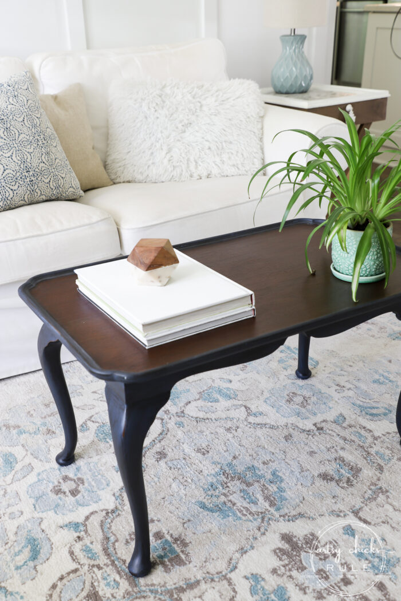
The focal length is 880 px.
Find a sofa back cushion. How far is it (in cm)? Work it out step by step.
Location: (125, 68)
Edge pixels: (38, 86), (224, 57)
Span in the image = √((224 − 38)² + (86 − 57)²) = 188 px
Actual span ≈ 64.3 cm
Distance = focal length × actual span ÷ span in the image = 880 × 64.3 ÷ 188 = 301.0 cm
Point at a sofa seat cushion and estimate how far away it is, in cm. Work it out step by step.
Location: (189, 208)
Edge pixels: (77, 201), (324, 208)
Span in the image = √((324 − 77)² + (208 − 201)²) = 247 px
Actual span ≈ 74.9 cm
Distance = focal length × actual span ÷ span in the image = 880 × 74.9 ÷ 247 = 266.9 cm
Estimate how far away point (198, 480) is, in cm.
212.4
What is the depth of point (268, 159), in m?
2.971
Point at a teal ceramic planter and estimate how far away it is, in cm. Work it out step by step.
Location: (350, 256)
Edge pixels: (331, 253), (382, 259)
Span in the image = √((382 − 331)² + (259 − 253)²) = 51 px
Actual span ≈ 11.9 cm
Distance = focal length × actual span ÷ span in the image = 880 × 11.9 ÷ 51 = 205.3 cm
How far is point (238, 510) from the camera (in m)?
2.044
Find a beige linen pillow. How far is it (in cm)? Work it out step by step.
Location: (75, 135)
Edge pixels: (59, 92), (96, 187)
Span in the image = √((96 − 59)² + (187 − 92)²) = 102 px
Actual span ≈ 32.7 cm
Distance = focal length × actual span ÷ span in the image = 880 × 32.7 ÷ 102 = 282.1 cm
